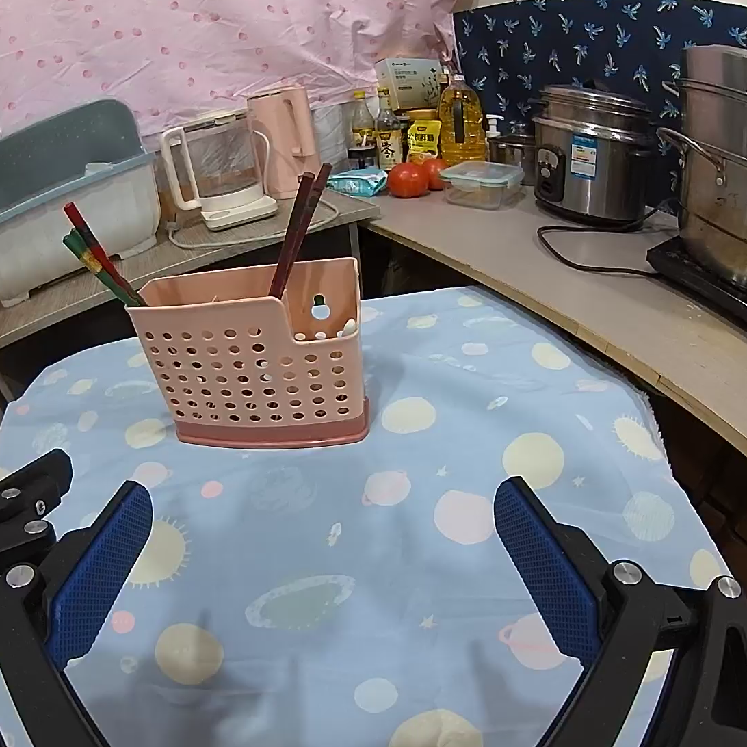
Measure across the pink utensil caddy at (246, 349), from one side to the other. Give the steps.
Physical size ~ 15.9 cm
Opposite edges: (241, 268), (254, 447)
Size in the image = sqrt((254 - 241)**2 + (447 - 268)**2) = 179 px
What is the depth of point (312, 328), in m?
0.375
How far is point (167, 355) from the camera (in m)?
0.336
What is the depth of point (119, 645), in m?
0.225
